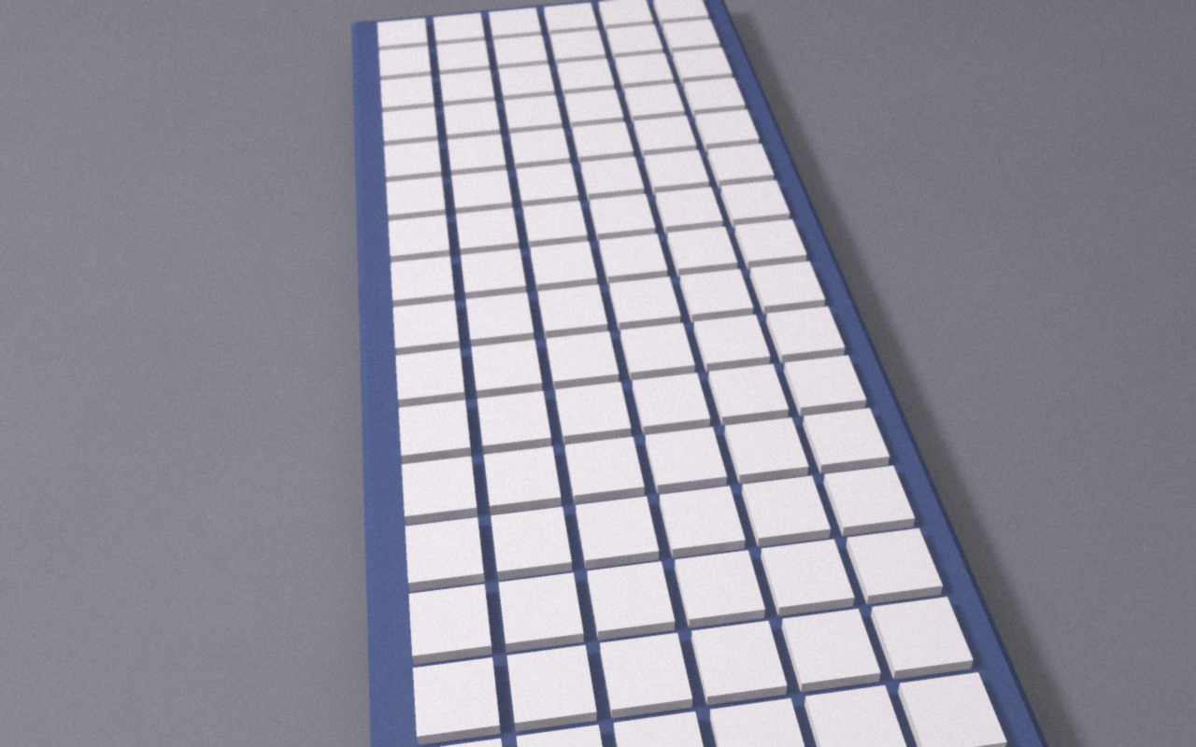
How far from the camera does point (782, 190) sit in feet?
1.323

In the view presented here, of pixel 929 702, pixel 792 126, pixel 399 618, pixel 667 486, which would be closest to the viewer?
pixel 929 702

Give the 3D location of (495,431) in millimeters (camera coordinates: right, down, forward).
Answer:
(-24, 14, 330)

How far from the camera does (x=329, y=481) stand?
1.125 ft

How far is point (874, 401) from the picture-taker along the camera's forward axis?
338 mm

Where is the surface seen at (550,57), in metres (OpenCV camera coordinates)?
(-0.016, -0.104, 0.461)

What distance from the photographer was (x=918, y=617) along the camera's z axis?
0.942 feet

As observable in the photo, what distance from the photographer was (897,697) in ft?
0.908

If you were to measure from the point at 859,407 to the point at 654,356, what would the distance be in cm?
5.2

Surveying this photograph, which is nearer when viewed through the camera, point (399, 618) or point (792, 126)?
point (399, 618)

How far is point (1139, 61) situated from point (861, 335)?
194 mm

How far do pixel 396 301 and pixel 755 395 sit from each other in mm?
99

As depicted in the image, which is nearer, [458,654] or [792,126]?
[458,654]

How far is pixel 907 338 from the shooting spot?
1.233ft

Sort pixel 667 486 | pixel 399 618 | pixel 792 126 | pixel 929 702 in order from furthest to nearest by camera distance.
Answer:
1. pixel 792 126
2. pixel 667 486
3. pixel 399 618
4. pixel 929 702

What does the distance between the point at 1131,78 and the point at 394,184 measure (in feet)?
0.819

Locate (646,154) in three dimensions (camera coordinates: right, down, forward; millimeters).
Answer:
(14, -65, 416)

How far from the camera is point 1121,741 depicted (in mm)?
284

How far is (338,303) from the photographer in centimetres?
39.3

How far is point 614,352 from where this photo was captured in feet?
1.161

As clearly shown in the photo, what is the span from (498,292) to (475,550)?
8.9cm

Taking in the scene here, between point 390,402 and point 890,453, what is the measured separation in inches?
4.76
